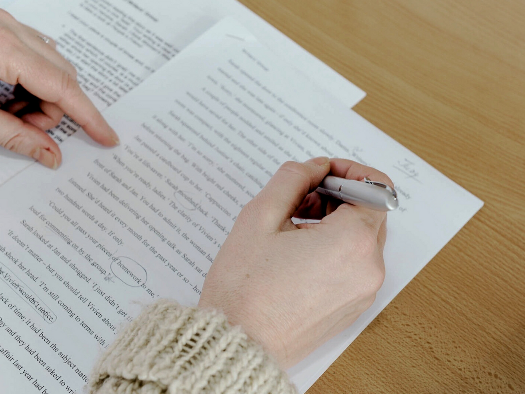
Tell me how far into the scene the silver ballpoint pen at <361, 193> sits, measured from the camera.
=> The depth is 16.0 inches.
